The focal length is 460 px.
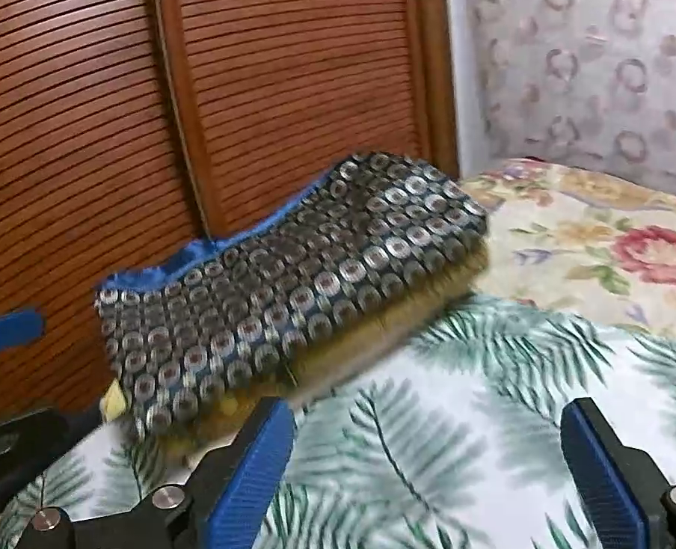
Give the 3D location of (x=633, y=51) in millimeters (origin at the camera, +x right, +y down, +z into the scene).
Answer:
(1136, -923, 1424)

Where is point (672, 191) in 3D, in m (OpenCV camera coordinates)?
(1.368, -0.365, 1.534)

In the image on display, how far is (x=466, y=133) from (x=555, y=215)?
50.71 inches

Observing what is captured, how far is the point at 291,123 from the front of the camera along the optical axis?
1.007 metres

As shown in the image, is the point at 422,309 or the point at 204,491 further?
the point at 422,309

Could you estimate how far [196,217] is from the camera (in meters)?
0.931

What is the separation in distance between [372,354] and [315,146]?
2.719ft

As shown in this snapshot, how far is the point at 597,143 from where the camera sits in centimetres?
171.9

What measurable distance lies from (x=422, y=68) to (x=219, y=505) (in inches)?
53.38

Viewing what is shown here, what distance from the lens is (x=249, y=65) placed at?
2.930 ft

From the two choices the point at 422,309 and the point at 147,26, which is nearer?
the point at 422,309

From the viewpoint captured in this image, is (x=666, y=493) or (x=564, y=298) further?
(x=564, y=298)

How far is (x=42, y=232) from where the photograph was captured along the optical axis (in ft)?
2.337

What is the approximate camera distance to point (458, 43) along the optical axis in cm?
201.9

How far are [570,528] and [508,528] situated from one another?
0.032 m

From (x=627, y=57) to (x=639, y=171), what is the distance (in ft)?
1.628

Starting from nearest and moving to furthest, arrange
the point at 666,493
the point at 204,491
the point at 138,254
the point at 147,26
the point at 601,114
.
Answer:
1. the point at 666,493
2. the point at 204,491
3. the point at 147,26
4. the point at 138,254
5. the point at 601,114

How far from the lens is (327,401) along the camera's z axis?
311 millimetres

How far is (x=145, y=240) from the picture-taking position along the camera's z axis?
0.865 metres

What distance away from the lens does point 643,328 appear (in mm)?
657

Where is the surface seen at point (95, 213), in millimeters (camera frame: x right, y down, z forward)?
(-461, -113, 780)

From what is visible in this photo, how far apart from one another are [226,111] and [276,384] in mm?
745

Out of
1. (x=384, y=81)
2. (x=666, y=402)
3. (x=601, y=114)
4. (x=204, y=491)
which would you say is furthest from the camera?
(x=601, y=114)
